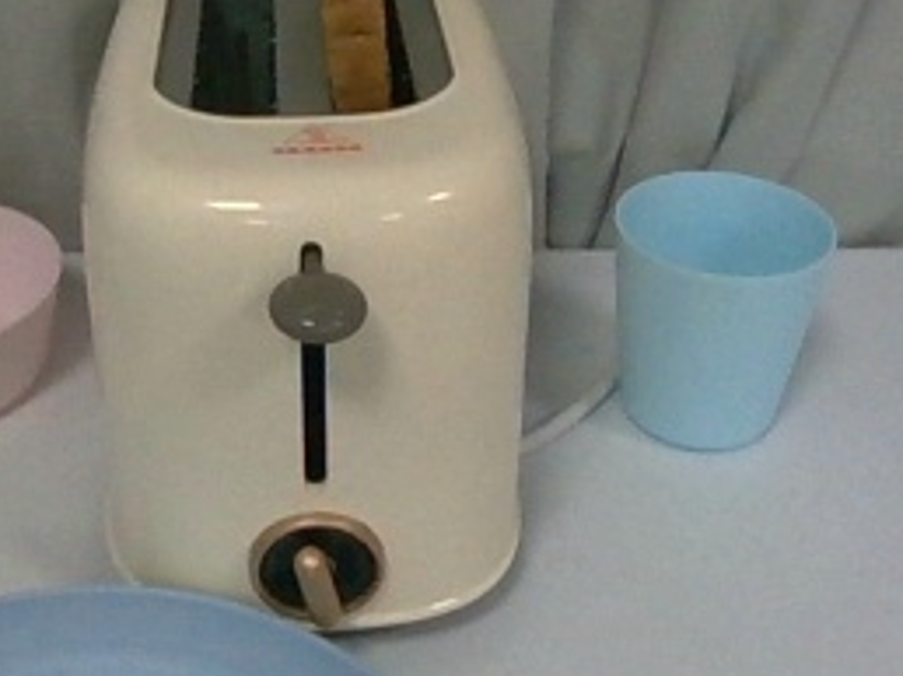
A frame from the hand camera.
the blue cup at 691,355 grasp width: 6.5 cm.
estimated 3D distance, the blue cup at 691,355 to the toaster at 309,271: 19.2 cm.
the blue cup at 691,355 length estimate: 10.0 cm.
